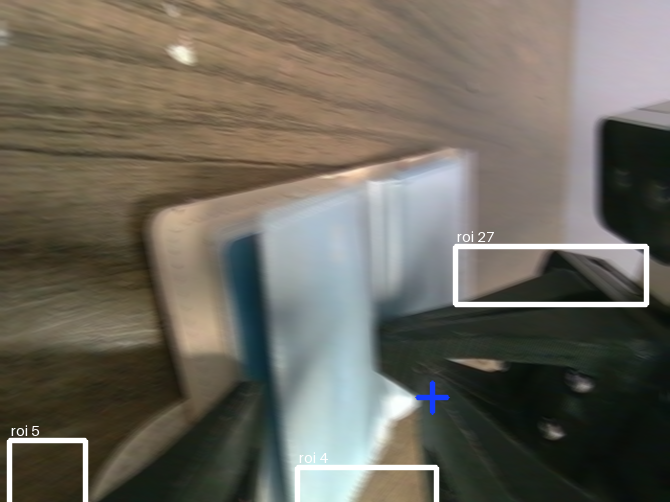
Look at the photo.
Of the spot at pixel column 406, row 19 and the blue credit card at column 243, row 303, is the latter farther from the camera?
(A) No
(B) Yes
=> A
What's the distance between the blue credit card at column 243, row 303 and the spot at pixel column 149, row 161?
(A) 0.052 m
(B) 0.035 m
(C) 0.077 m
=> B
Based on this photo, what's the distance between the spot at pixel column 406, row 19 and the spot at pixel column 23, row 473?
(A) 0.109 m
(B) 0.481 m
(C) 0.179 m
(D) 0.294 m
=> C
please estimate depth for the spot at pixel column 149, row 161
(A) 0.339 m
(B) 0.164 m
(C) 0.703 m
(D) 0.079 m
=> D
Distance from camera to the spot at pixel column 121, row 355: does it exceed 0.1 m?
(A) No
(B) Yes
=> A
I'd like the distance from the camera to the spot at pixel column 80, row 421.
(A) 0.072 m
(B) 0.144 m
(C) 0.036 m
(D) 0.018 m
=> A
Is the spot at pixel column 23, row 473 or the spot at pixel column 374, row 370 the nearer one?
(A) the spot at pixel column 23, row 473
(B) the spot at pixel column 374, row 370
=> A
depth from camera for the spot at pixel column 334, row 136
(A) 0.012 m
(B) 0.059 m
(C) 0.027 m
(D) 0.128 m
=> D
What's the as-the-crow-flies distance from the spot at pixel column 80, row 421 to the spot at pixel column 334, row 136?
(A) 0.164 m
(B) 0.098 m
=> B
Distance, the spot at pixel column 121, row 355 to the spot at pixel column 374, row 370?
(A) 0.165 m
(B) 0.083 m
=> B
